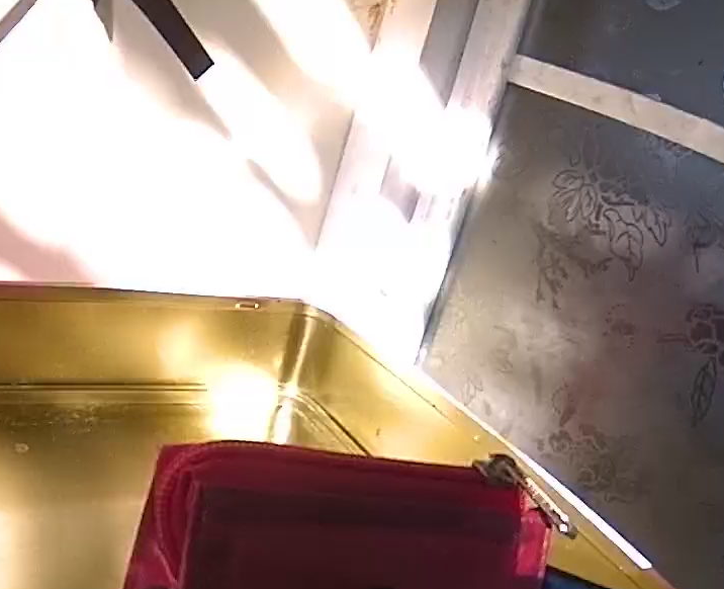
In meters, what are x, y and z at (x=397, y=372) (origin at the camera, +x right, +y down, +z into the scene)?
(0.018, 0.039, 0.385)

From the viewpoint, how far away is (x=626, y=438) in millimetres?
510

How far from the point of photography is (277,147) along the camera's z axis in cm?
53.0

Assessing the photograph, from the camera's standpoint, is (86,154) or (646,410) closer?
(86,154)

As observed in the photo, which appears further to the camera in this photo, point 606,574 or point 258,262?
point 258,262

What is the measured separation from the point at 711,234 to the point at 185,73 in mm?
351

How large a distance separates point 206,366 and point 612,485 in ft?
0.988

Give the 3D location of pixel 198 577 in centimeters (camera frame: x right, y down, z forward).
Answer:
(-2.9, 5.1, 12.8)

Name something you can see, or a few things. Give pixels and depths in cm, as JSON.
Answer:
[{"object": "red zip wallet", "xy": [338, 579], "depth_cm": 14.2}]

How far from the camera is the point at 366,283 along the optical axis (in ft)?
1.973

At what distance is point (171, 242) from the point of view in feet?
1.602

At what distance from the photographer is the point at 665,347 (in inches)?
19.36

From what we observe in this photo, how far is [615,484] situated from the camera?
0.514 meters

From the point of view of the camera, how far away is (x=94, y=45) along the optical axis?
388 millimetres

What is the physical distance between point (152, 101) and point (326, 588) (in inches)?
14.21

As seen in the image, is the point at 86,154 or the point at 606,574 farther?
the point at 86,154

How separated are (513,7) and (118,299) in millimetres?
362

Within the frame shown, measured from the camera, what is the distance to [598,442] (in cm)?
52.3
